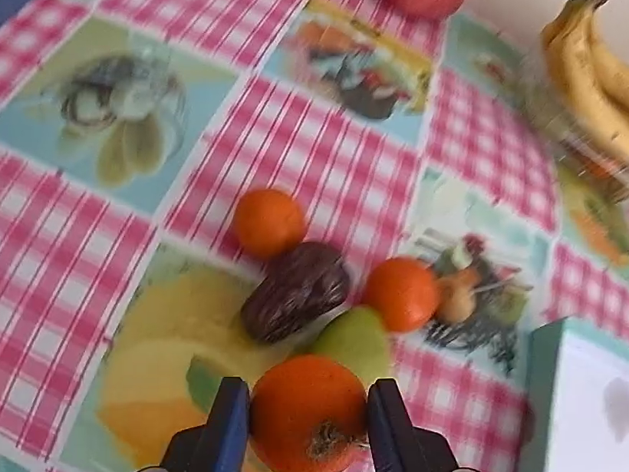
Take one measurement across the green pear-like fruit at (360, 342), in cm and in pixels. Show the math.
Real span ~ 3.4 cm
Opposite edges: (329, 322), (391, 363)
Span in the image = sqrt((391 - 329)**2 + (363 - 322)**2) = 74 px
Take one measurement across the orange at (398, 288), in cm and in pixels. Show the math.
Real span ~ 3.8 cm
Opposite edges: (378, 265), (427, 321)
Span in the image = sqrt((427 - 378)**2 + (321 - 265)**2) = 74 px
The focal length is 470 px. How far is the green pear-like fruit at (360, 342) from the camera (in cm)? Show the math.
Distance from the camera = focal length * real span / span in the image = 470 * 3.4 / 74 = 21.6 cm
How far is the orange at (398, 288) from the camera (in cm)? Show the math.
Distance from the camera = focal length * real span / span in the image = 470 * 3.8 / 74 = 24.1 cm
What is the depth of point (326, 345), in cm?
20.3
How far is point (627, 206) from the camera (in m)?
0.40
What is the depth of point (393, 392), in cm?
10.9
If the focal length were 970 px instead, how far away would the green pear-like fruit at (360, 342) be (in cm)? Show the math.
Distance from the camera = focal length * real span / span in the image = 970 * 3.4 / 74 = 44.6 cm
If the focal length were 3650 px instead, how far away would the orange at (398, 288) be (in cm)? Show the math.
Distance from the camera = focal length * real span / span in the image = 3650 * 3.8 / 74 = 187.4 cm
